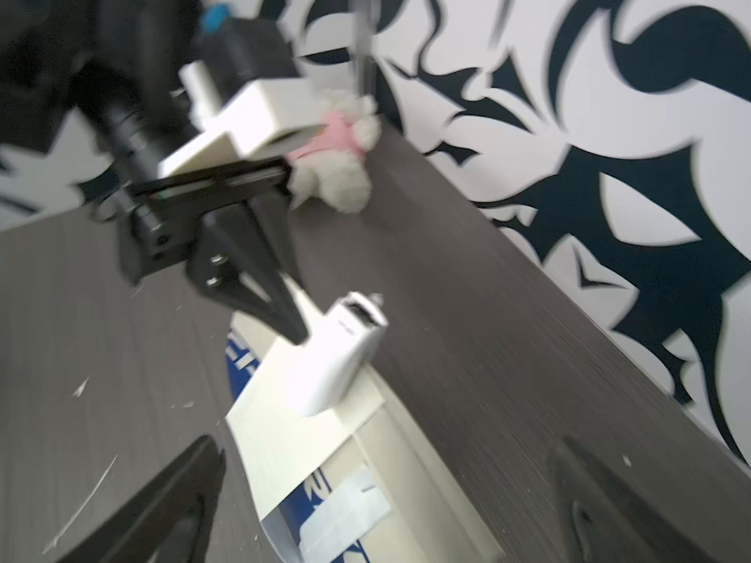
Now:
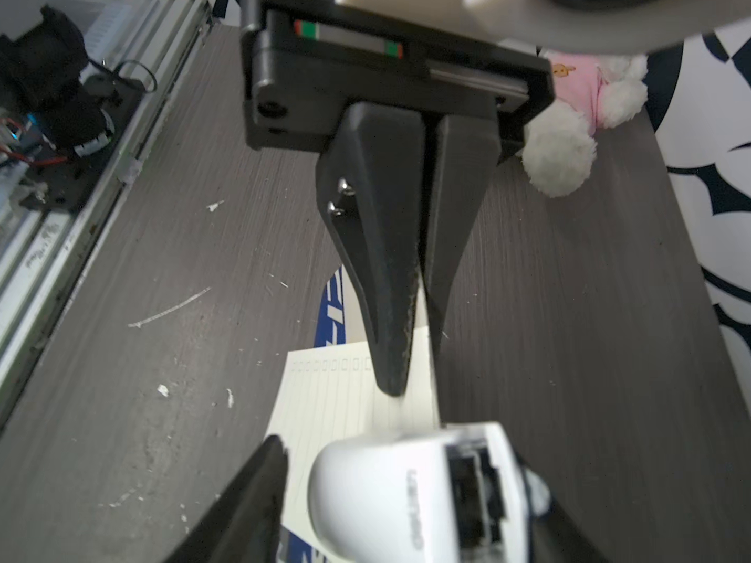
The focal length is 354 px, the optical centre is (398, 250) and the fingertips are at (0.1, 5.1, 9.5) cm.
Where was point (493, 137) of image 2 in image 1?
[278, 196]
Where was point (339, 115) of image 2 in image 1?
[195, 227]
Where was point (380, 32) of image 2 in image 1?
[197, 179]
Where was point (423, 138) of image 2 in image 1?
[245, 213]
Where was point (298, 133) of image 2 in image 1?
[175, 249]
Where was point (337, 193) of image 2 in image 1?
[214, 267]
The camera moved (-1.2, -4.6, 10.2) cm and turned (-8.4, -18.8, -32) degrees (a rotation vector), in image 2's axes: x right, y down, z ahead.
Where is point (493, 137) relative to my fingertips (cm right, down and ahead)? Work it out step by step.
In image 1: (278, 196)
Lens distortion: small, but non-square pixels can throw off triangulation
Depth by eye ≈ 11.0 cm
Right of the camera ≈ 3.0 cm
Down from the camera ≈ -3.3 cm
From the fingertips = (right, down, depth) - fingertips = (3.0, -3.3, 11.0) - (0.1, 5.1, 9.5) = (2.9, -8.4, 1.5) cm
Is that point where the fingertips would close? no
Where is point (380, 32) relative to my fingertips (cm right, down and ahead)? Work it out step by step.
In image 1: (197, 179)
Lens distortion: small, but non-square pixels can throw off triangulation
Depth by eye ≈ 10.0 cm
Right of the camera ≈ -0.5 cm
Down from the camera ≈ -5.7 cm
From the fingertips = (right, down, depth) - fingertips = (-0.5, -5.7, 10.0) - (0.1, 5.1, 9.5) = (-0.6, -10.8, 0.5) cm
Is that point where the fingertips would close? no
